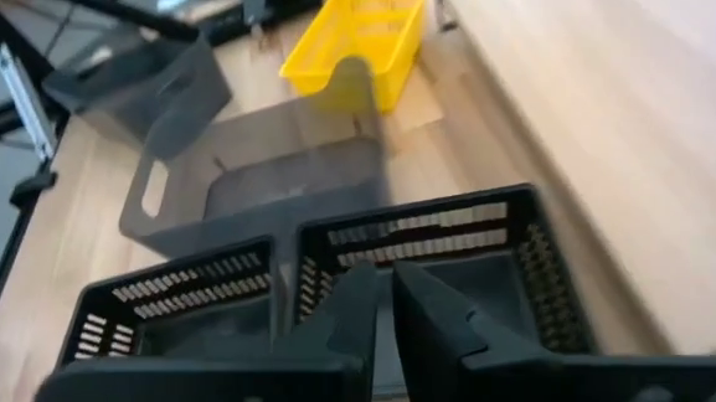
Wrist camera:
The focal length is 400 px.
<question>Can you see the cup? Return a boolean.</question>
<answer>False</answer>
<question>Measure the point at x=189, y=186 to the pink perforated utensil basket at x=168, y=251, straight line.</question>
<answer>Not in this picture</answer>
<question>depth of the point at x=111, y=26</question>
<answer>52.3 centimetres</answer>
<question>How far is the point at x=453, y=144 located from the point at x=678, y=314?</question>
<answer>20.2 centimetres</answer>
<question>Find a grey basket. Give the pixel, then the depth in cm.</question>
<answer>x=264, y=175, 39.0 centimetres</answer>
